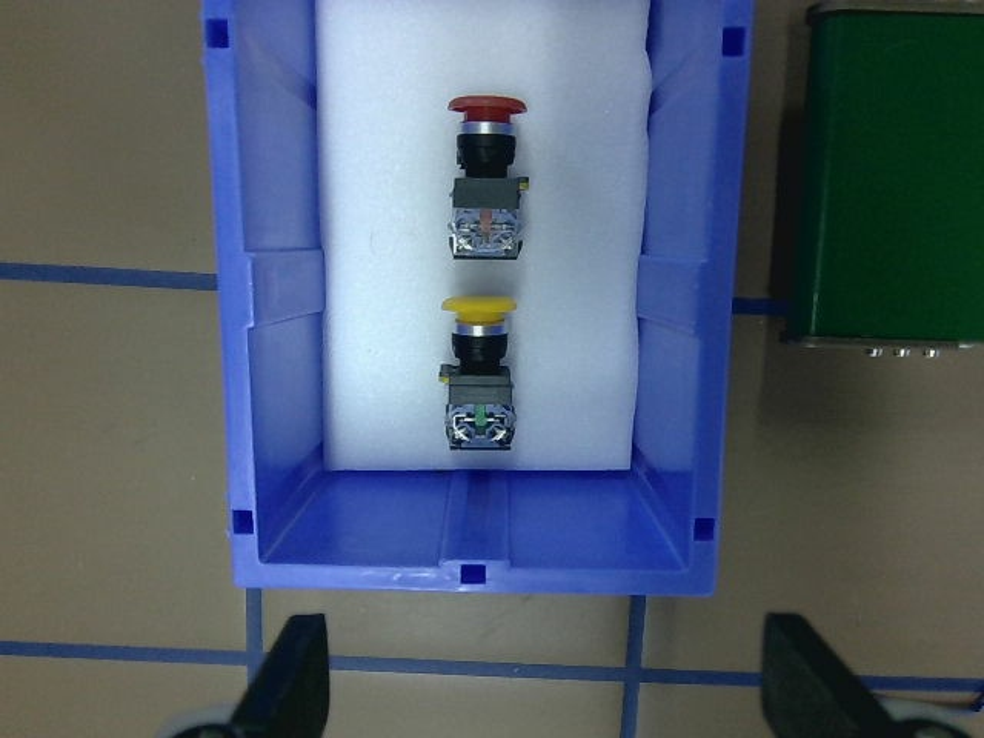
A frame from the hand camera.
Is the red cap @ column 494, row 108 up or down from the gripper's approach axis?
up
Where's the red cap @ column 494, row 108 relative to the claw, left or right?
left
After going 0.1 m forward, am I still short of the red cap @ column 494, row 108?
yes
